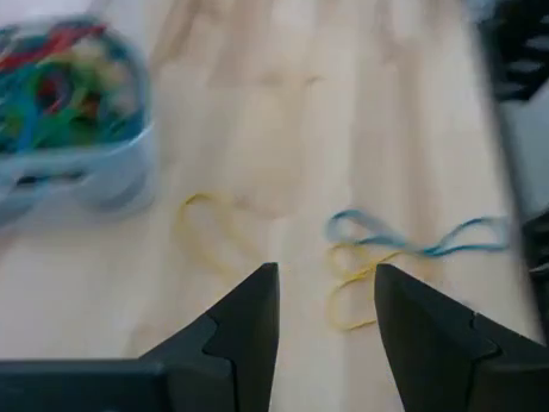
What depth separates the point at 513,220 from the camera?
31.1 centimetres

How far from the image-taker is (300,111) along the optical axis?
0.347 metres

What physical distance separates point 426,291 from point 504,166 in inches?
12.53

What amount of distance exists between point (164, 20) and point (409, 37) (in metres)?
0.259

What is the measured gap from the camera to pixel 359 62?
1.282 ft

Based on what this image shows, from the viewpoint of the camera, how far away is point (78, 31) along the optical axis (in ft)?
1.015

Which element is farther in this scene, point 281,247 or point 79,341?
point 281,247

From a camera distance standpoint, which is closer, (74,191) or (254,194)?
(74,191)

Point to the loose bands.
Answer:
(410, 244)

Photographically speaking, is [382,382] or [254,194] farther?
[254,194]

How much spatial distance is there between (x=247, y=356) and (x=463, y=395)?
0.036m

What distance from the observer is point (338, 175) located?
1.036 ft

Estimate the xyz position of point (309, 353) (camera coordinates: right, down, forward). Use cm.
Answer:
(2.2, 9.3, 24.2)

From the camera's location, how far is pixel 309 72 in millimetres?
374

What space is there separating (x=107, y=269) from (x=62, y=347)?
51 mm

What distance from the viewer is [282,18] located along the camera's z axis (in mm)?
411

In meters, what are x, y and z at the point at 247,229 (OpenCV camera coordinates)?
(-0.019, 0.017, 0.281)

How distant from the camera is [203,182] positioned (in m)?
0.297
